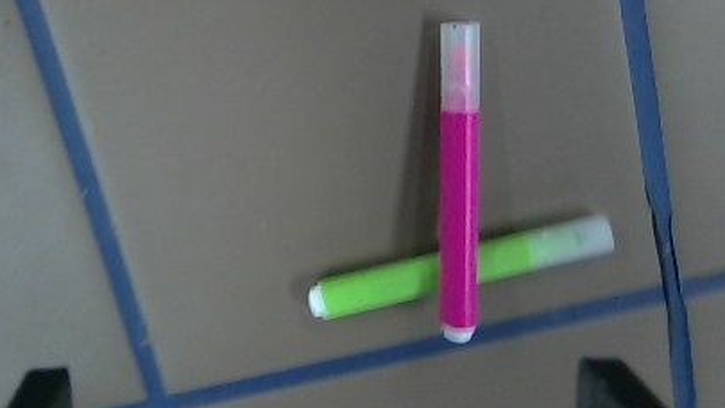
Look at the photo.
Seen from the reverse side of a transparent slide of this photo, which side of the pink pen at (459, 190) is the green pen at (582, 238) on: left or right?
left

Is the green pen at (582, 238) neither right of the centre nor in the exact middle of the photo?
no

